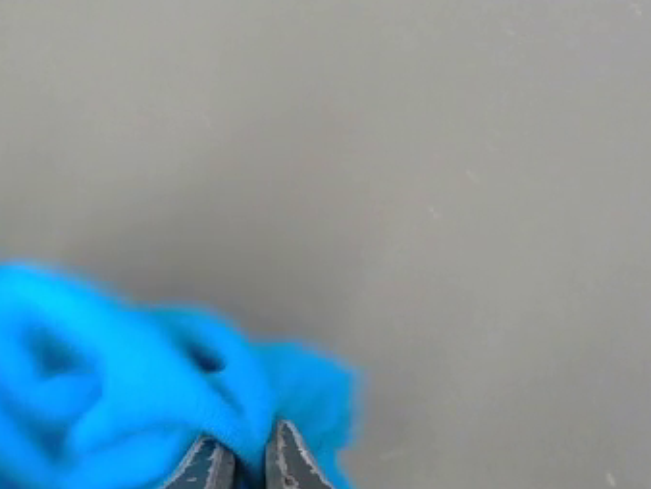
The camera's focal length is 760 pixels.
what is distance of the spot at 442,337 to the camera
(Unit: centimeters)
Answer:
37.0cm.
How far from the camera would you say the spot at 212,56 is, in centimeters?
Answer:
43.5cm.
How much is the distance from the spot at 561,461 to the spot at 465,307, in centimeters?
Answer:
8.5cm.
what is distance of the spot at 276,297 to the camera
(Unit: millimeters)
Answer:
383mm.
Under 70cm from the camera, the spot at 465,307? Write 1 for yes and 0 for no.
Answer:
1
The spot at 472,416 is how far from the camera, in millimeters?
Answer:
356mm.
